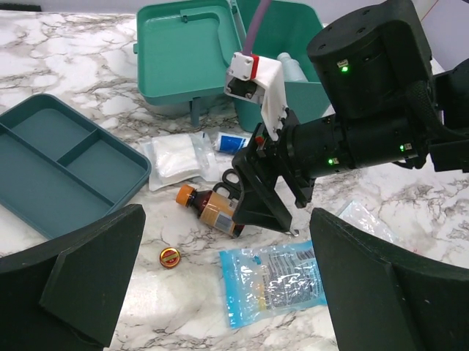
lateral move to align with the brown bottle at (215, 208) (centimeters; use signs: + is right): -2.1
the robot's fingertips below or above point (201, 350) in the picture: above
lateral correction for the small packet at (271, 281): right
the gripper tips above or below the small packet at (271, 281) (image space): above
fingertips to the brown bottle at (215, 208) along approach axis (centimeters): 13.1
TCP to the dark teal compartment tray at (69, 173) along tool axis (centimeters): 17.2
